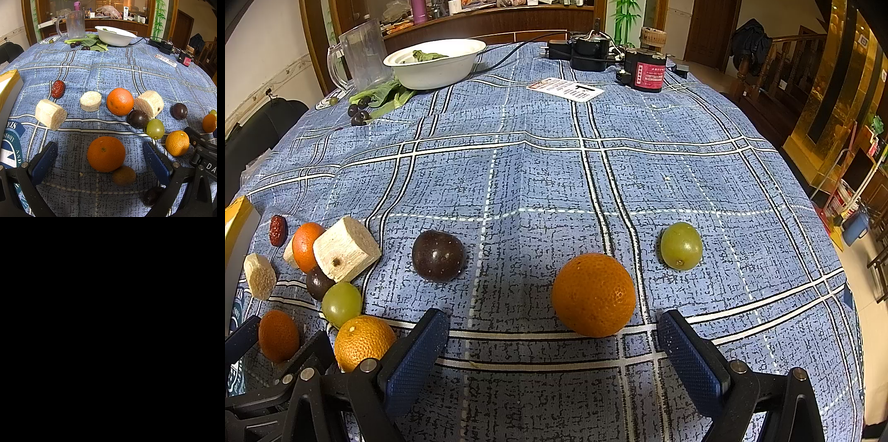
1. I want to know how far the white bowl at (115, 37) is from the camera.
It's about 26.4 cm away.
2. I want to know how far the yellow-orange mandarin at (177, 145) is from the camera.
It's about 8.9 cm away.
3. I want to know how far the red date at (58, 89) is from the camera.
It's about 13.8 cm away.
4. I want to know how far the orange at (106, 153) is from the camera.
It's about 7.8 cm away.
5. I want to know how far the spot at (101, 198) is from the camera.
It's about 7.2 cm away.
6. I want to know how far the green grape at (155, 129) is from the camera.
It's about 10.6 cm away.
7. Relative to the camera, is the kiwi at (123, 175) farther off than the blue checked tablecloth at (101, 70)?
no
8. what depth is the spot at (26, 110) at
Roughly 12.7 cm from the viewpoint.
